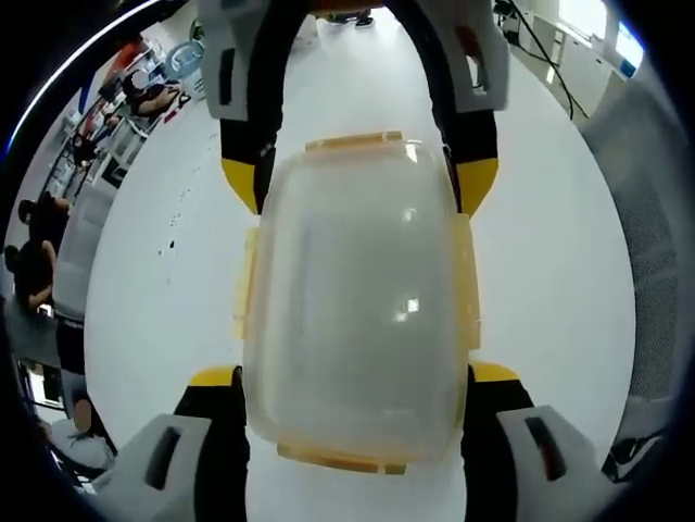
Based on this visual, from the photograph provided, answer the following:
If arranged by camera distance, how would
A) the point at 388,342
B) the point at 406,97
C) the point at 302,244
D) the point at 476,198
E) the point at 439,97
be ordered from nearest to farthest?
the point at 439,97 < the point at 476,198 < the point at 388,342 < the point at 302,244 < the point at 406,97

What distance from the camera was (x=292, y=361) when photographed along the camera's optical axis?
144 millimetres

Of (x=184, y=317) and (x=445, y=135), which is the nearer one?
(x=445, y=135)

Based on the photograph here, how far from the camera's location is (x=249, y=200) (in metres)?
0.122

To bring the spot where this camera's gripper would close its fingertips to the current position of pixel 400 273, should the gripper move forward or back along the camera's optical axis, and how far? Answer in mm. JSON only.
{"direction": "forward", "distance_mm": 20}

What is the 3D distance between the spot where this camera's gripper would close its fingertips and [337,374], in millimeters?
26

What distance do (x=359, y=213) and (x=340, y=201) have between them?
0.060 feet

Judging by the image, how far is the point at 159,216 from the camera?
11.08 inches

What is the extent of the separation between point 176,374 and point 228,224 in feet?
0.632

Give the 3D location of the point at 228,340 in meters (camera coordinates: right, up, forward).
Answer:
(-0.117, -0.076, 0.185)

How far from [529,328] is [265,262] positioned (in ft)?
0.697

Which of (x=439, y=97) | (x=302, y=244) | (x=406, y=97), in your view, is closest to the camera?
(x=439, y=97)

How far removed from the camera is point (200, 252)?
0.226 meters

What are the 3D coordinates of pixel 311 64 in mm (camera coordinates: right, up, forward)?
(-83, 390, 330)

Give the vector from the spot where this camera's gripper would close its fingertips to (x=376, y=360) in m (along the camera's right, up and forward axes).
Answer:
(0.017, -0.011, 0.009)

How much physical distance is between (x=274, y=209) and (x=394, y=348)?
0.451 feet

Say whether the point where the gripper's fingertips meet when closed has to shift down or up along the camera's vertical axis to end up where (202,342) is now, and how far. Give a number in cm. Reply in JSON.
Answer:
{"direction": "down", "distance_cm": 3.4}

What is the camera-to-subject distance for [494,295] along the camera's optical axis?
0.495 ft

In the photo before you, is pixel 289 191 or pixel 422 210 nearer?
pixel 422 210

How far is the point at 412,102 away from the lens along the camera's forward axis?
0.761 feet

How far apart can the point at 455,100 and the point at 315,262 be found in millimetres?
129

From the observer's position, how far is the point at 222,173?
10.34 inches

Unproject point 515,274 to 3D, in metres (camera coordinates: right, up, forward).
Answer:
(0.130, -0.011, 0.151)

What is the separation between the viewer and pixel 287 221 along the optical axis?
0.171 metres

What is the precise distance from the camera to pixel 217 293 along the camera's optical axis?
0.668ft

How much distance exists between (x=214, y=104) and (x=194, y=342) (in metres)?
0.225

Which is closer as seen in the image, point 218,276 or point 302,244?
point 302,244
